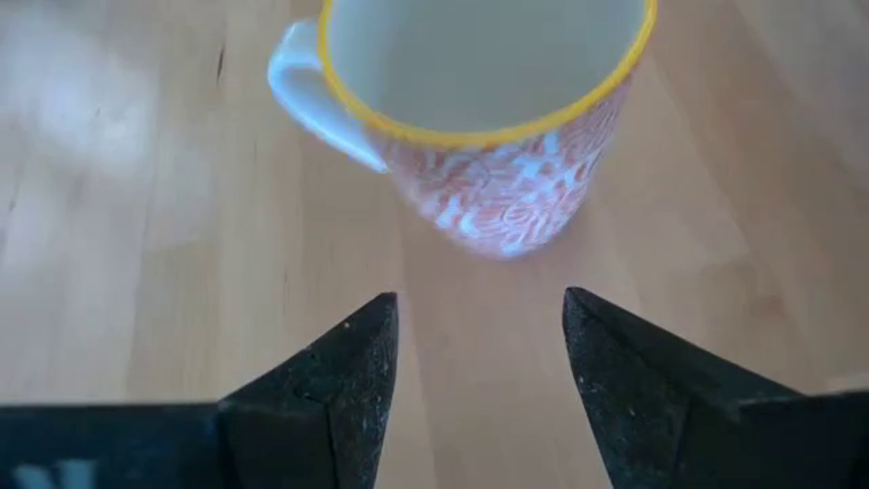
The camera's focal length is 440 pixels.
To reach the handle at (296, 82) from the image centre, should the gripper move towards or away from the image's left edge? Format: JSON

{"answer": "towards"}

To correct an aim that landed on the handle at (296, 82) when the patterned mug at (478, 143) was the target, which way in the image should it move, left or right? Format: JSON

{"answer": "right"}

